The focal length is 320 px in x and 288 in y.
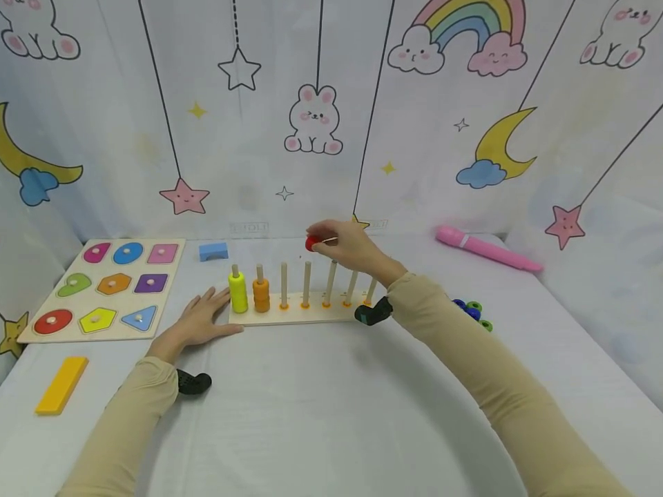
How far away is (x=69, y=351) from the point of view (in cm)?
49.9

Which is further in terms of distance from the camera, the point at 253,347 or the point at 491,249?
the point at 491,249

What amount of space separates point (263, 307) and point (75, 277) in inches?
15.71

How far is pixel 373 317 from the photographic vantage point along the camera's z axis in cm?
47.1

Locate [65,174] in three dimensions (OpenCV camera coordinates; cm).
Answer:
(-52.4, -16.2, 59.7)

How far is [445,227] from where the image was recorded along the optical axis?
0.84m

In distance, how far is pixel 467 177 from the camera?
75.8cm

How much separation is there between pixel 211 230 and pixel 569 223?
2.520ft

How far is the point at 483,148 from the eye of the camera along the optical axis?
71.2cm

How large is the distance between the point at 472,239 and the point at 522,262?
116 mm

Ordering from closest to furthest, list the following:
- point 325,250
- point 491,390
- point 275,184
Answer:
point 491,390 → point 325,250 → point 275,184

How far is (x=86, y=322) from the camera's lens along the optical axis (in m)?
0.54

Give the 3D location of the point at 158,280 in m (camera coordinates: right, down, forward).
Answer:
(-0.354, 0.073, 0.637)

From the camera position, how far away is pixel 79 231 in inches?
26.98

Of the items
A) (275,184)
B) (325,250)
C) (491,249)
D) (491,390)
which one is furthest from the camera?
(491,249)

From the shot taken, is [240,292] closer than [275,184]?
Yes

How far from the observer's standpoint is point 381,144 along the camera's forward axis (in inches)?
26.40

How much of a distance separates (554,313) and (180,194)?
827 millimetres

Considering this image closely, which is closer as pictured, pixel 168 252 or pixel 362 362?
pixel 362 362

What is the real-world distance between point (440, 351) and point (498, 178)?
21.07 inches

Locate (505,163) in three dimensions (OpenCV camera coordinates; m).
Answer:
(0.378, -0.207, 0.746)

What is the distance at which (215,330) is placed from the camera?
0.53 m

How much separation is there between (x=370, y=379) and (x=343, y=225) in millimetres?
280
